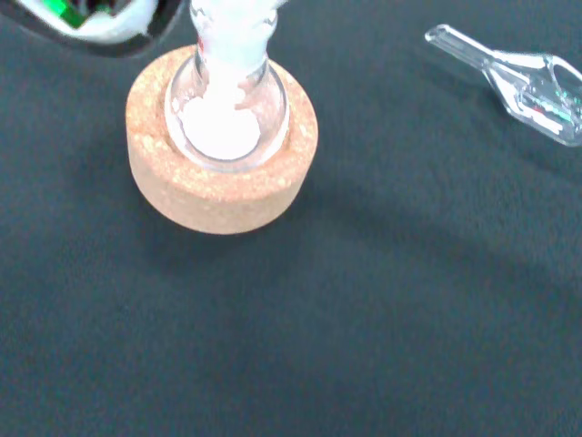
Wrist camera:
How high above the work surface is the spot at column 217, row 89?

approximately 5.1 centimeters

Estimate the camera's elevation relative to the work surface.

approximately 21.5 centimeters

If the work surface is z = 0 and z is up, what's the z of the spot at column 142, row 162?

approximately 2.5 centimeters

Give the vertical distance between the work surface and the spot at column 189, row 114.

approximately 3.7 centimeters

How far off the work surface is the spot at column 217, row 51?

approximately 7.0 centimeters

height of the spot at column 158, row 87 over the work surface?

approximately 3.1 centimeters

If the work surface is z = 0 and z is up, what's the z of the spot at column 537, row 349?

approximately 0.0 centimeters

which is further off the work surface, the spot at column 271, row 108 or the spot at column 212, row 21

the spot at column 212, row 21

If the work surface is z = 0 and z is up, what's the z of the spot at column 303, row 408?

approximately 0.0 centimeters

